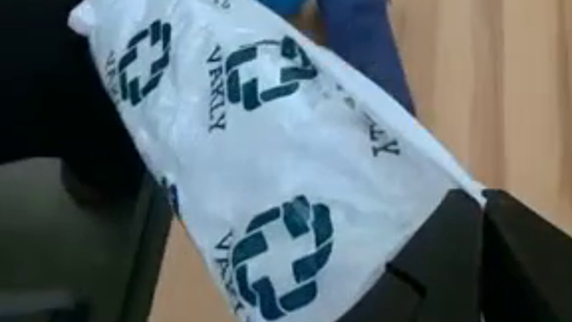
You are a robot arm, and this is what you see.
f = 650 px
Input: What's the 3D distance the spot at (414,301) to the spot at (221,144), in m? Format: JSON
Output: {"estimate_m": 0.079}
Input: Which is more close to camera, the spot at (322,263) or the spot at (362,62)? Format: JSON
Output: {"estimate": "spot at (322,263)"}
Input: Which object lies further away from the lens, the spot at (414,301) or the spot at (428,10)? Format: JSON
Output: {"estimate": "spot at (428,10)"}
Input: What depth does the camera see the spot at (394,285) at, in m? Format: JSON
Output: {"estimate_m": 0.071}
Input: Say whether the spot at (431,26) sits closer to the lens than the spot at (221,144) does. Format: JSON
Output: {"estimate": false}
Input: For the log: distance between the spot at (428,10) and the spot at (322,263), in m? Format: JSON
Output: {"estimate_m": 0.337}
